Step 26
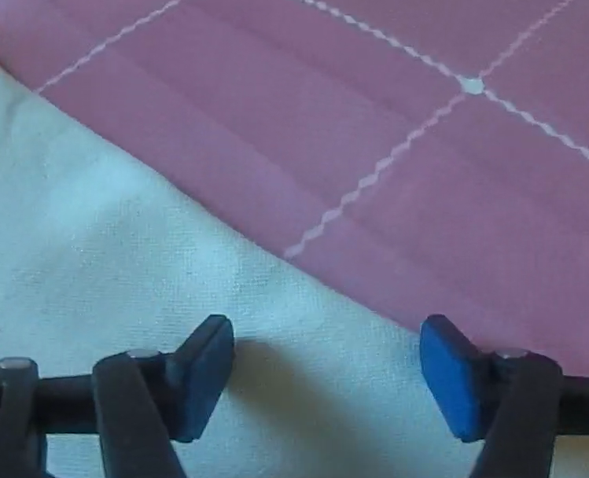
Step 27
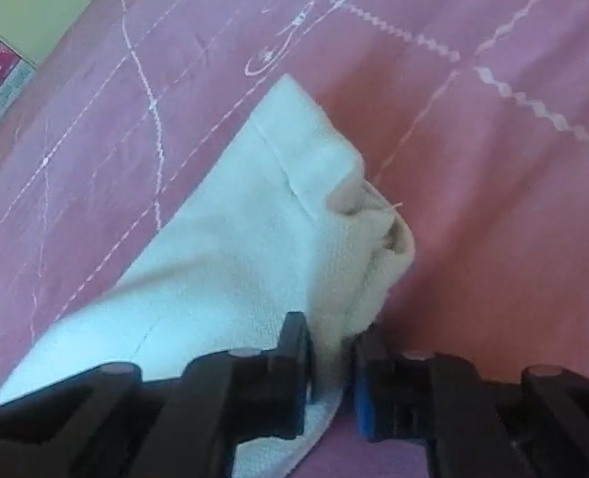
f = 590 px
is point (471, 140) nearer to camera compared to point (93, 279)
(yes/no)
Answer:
yes
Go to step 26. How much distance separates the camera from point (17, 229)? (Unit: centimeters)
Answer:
Roughly 18.3cm from the viewpoint.
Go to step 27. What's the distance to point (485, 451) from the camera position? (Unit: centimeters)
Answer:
Roughly 6.7cm.
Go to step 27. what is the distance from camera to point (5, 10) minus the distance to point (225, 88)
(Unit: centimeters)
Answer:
I'd say 132.0cm.
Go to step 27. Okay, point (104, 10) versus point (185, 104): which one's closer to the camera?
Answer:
It's point (185, 104).
